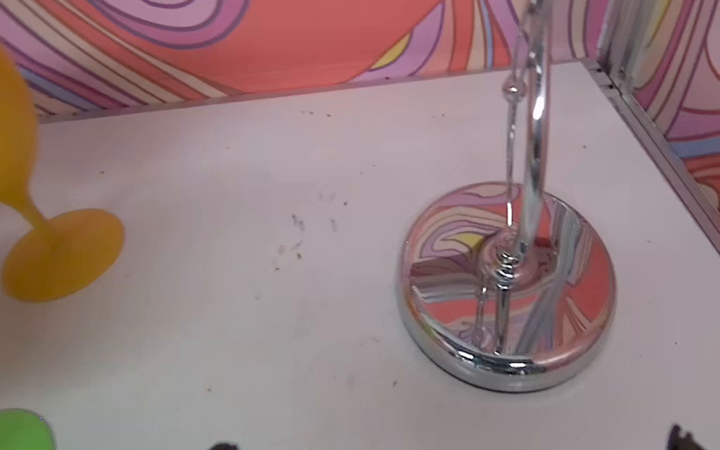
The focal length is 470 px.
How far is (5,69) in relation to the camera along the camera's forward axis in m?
0.28

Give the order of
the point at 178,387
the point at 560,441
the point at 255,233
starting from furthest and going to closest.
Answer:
the point at 255,233 → the point at 178,387 → the point at 560,441

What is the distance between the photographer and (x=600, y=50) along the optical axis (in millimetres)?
494

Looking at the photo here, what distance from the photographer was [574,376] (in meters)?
0.27

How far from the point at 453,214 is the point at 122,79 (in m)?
0.36

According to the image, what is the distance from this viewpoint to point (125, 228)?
390 millimetres

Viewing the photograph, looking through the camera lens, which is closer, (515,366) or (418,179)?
(515,366)

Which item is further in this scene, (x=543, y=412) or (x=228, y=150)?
(x=228, y=150)

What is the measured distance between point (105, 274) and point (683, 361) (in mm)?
386

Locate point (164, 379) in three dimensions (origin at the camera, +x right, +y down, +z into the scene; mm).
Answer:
(-111, 84, 311)

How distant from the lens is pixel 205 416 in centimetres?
29.4

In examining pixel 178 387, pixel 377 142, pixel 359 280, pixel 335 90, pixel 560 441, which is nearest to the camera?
pixel 560 441

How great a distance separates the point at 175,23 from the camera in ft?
1.52

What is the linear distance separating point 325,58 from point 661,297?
1.226 feet

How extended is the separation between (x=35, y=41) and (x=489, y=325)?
1.503ft

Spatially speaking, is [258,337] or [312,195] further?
[312,195]

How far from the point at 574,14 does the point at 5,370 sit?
0.55 m

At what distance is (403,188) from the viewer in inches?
15.13

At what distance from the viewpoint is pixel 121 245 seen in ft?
1.25

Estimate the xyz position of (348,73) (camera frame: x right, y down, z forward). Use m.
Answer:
(-0.009, -0.151, 0.505)

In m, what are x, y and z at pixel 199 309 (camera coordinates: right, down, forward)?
(-0.101, 0.050, 0.338)

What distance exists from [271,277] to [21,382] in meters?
0.15

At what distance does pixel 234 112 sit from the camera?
468mm
